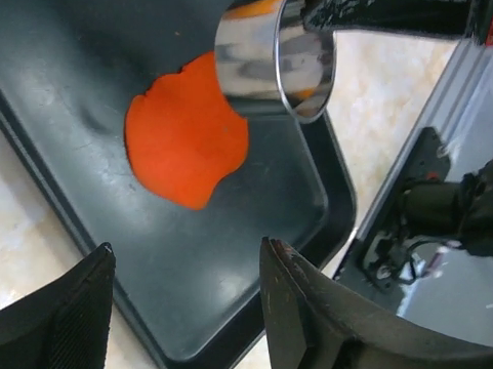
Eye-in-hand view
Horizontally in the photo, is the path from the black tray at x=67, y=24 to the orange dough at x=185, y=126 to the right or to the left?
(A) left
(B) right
B
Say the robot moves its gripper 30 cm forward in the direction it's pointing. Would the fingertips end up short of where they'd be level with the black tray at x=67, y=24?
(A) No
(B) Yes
A
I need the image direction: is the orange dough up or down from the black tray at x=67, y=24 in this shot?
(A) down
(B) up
A
